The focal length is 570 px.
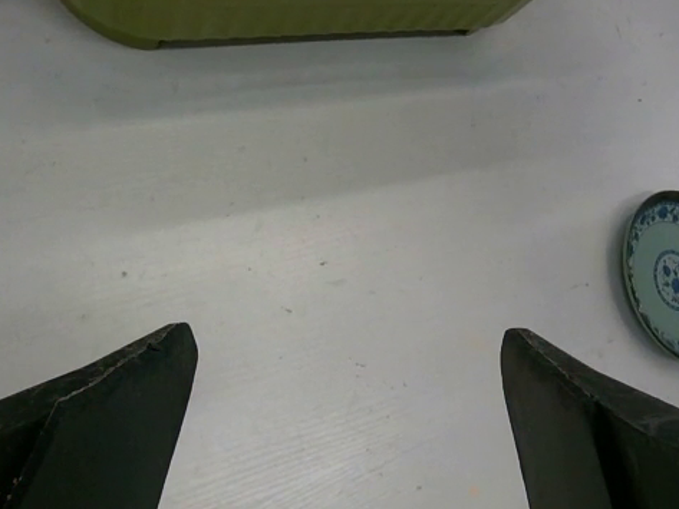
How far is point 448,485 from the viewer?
0.35 metres

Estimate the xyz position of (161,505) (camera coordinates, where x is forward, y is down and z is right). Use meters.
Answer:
(0.291, 0.131, -0.092)

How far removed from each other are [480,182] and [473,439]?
184 millimetres

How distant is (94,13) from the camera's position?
30.5cm

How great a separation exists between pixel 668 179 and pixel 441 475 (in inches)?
13.76

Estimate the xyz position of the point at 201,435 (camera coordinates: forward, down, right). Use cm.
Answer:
(30.6, 9.8, -7.5)

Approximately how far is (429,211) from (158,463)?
0.30 meters

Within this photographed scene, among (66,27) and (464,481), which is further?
(464,481)

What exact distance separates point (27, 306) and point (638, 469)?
29.3 cm

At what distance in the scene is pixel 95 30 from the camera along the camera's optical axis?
330 millimetres

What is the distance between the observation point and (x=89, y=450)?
97 millimetres

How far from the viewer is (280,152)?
36.1 cm

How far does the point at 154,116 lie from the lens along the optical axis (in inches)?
13.19

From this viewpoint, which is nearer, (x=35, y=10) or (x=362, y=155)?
(x=35, y=10)

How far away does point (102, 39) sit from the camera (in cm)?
33.3

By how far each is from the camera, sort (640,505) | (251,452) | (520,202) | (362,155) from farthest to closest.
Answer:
(520,202)
(362,155)
(251,452)
(640,505)

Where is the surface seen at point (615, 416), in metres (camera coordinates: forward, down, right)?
(0.082, 0.024, 0.042)

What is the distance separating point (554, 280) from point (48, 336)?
13.44 inches

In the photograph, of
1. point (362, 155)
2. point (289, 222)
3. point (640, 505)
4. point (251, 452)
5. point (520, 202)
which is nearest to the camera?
point (640, 505)

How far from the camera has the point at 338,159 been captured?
37.5 centimetres

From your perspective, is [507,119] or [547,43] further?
[547,43]

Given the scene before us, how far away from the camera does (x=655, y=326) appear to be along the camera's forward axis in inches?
17.68

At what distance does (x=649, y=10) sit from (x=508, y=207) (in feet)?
0.98
